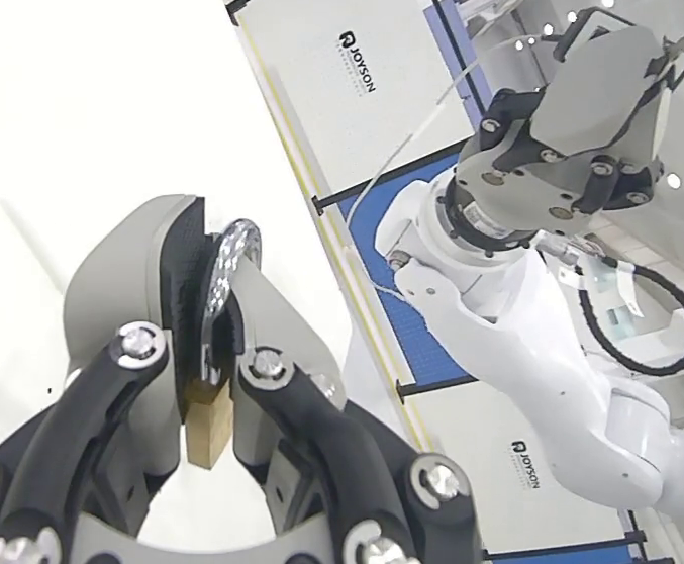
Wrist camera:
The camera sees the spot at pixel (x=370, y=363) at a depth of 350.8 cm.
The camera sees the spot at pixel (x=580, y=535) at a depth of 405.0 cm.
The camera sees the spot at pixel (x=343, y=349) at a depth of 73.1 cm.
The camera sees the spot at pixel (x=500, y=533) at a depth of 418.0 cm.
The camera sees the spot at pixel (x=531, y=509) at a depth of 405.5 cm.
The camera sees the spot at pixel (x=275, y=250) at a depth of 56.5 cm.
